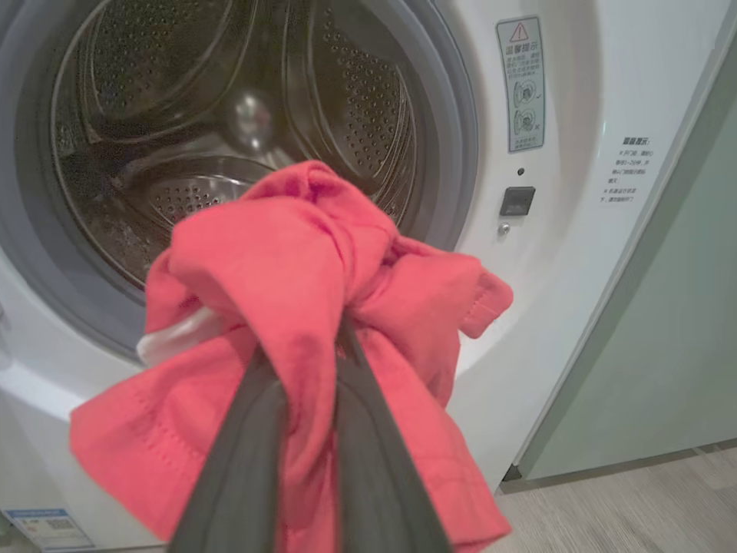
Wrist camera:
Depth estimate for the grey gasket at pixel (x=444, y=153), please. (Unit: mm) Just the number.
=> 264
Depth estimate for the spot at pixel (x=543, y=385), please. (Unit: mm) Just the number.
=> 417
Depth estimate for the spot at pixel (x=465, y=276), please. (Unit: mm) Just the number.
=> 134
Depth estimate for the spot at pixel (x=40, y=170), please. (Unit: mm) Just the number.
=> 238
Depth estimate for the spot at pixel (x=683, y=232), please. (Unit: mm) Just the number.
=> 341
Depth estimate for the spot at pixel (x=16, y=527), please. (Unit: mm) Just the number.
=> 393
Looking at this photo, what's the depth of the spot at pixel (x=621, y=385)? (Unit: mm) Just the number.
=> 460
